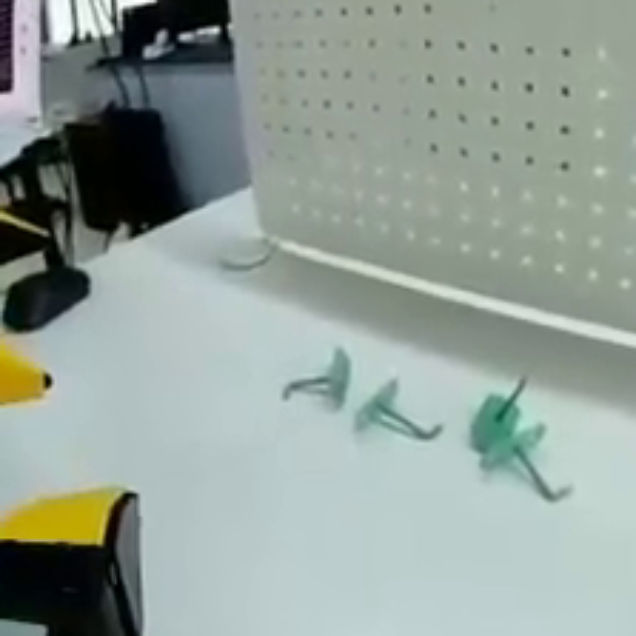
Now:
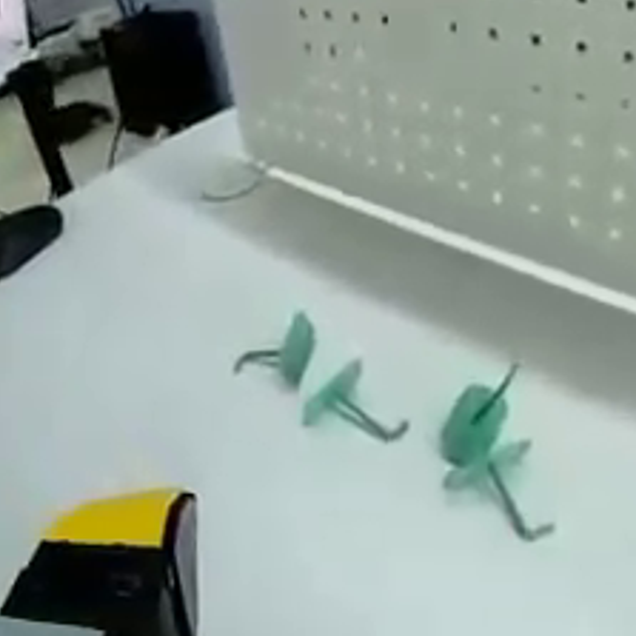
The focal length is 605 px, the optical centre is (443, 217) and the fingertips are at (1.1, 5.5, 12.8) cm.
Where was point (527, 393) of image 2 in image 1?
[534, 399]
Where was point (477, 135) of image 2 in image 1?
[477, 203]
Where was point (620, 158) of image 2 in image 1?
[595, 213]
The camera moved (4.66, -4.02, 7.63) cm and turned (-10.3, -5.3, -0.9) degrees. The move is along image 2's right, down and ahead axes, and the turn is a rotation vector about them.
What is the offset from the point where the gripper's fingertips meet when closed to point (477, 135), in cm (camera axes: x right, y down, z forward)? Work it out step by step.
Match in image 1: (477, 203)
Lens distortion: small
With the camera's turn undone = (477, 203) rotated by (10.3, 5.3, 0.9) degrees = (536, 93)
Parallax in x = 536 − 477 = 59 px
Pixels from centre = 536 − 443 = 93 px
Depth = (focal length × move right − pixels from centre × move ahead) ÷ parallax = (605 × 4.66 − 93 × 7.63) ÷ 59 = (2819.3 − 709.59) ÷ 59 = 2109.71 ÷ 59 = 35.8 cm
Right of the camera = (x − centre x) × depth ÷ focal length = (477 − 443) × 35.8 ÷ 605 = 2.0 cm
Down from the camera = (y − centre y) × depth ÷ focal length = (135 − 217) × 35.8 ÷ 605 = -4.9 cm
From the fingertips = (right, down, depth) − fingertips = (2.0, -4.9, 35.8) − (1.1, 5.5, 12.8) = (0.9, -10.4, 23.0) cm
Between the fingers? no
